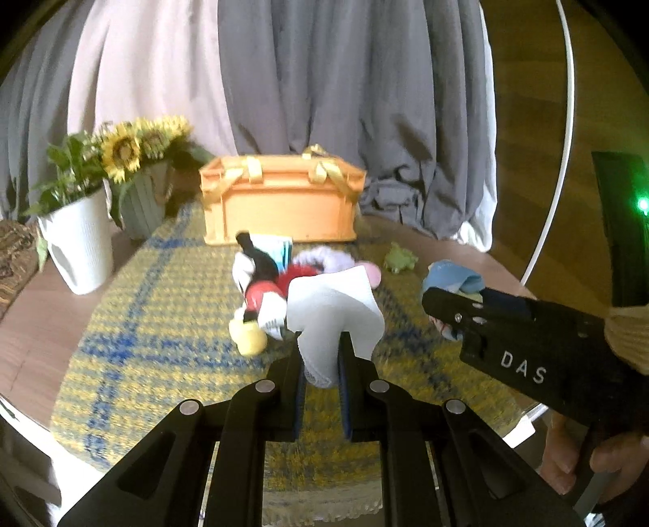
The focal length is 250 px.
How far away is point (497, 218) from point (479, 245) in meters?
0.09

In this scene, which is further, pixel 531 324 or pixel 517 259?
pixel 517 259

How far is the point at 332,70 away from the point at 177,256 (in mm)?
521

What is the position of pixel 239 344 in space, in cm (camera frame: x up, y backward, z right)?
(-5.9, -20.2, -7.0)

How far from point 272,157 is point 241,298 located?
36.1 cm

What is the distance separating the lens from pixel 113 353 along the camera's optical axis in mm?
201

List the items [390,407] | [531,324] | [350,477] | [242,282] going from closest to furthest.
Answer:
[390,407] < [531,324] < [350,477] < [242,282]

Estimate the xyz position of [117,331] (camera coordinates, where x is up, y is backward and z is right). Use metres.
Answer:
(-0.069, -0.226, -0.253)

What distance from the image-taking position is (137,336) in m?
0.23

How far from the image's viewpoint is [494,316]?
0.10m

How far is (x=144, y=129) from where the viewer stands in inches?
12.22

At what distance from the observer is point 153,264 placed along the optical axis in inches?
13.98

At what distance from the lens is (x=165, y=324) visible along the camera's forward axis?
0.840 ft

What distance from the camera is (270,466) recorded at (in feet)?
0.49

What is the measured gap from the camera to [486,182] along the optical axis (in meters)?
0.50

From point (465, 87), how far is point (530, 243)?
0.39 metres

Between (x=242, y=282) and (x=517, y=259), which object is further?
(x=517, y=259)

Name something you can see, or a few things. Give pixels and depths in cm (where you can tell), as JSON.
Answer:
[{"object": "white plant pot", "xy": [81, 243]}, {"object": "grey sunflower pot", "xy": [144, 203], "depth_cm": 40.1}, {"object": "white sock", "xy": [335, 308]}, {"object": "orange basket", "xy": [280, 203], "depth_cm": 41.7}, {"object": "mouse plush", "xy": [260, 284], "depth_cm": 23.8}]
